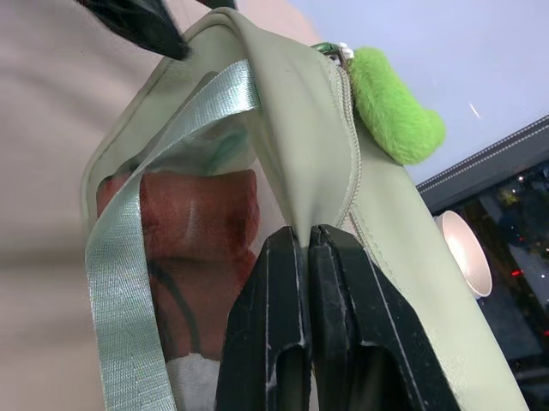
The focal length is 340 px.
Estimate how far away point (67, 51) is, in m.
0.242
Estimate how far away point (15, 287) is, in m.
0.158
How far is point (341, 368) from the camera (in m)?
0.061
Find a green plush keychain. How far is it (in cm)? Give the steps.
Position in the image: (408, 130)
Opposite edges: (331, 43), (430, 153)
Size in the image = √((430 − 331)² + (153 − 43)²) = 148 px
True size ≈ 6.9 cm
Depth = focal length × true size ÷ size in the image = 340 × 6.9 ÷ 148 = 15.9 cm
